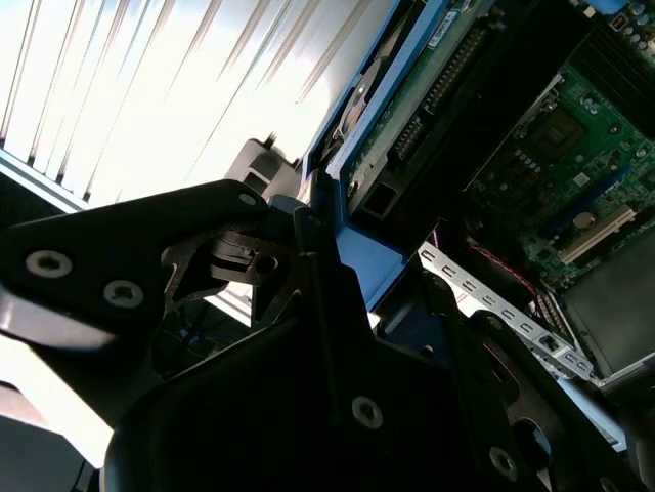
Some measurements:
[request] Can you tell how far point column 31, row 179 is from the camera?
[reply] 53.5 centimeters
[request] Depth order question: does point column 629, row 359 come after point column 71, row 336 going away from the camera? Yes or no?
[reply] yes
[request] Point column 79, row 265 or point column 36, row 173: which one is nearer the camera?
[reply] point column 79, row 265
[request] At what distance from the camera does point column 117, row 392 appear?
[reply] 6.6 centimeters
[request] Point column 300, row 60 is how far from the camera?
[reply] 41.4 centimeters
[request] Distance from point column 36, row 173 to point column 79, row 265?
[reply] 57.9 centimeters
